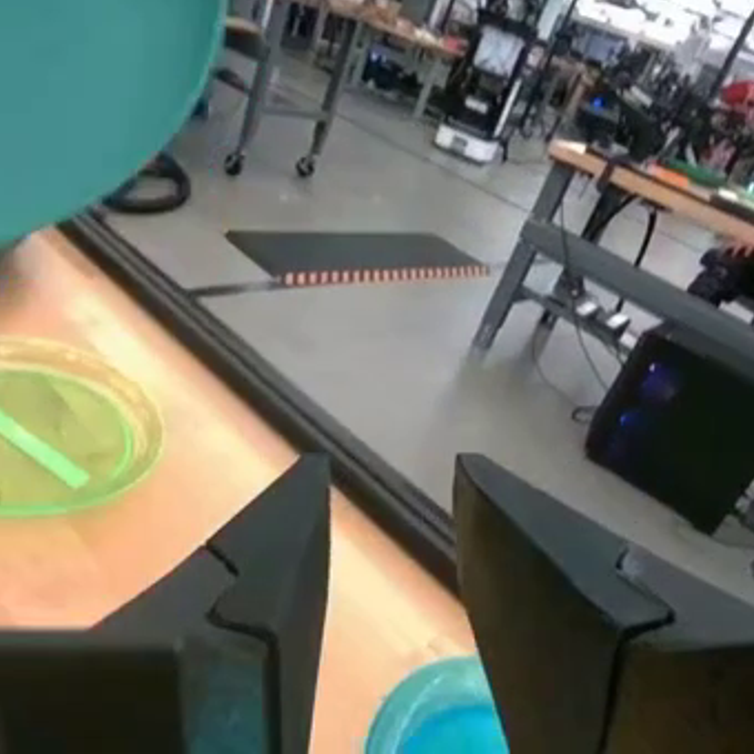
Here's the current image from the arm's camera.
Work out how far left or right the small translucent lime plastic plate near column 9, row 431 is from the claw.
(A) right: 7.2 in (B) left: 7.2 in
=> B
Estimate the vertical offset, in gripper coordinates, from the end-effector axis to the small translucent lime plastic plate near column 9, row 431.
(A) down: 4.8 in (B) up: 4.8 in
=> A
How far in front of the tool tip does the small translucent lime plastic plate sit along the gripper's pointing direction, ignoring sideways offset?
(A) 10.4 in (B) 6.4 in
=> A
